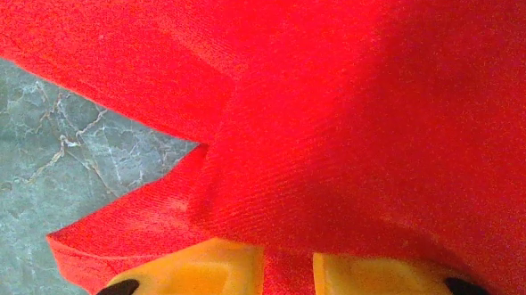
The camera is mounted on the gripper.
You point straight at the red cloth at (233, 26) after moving 2cm left and 5cm up.
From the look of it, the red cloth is 11cm from the camera.
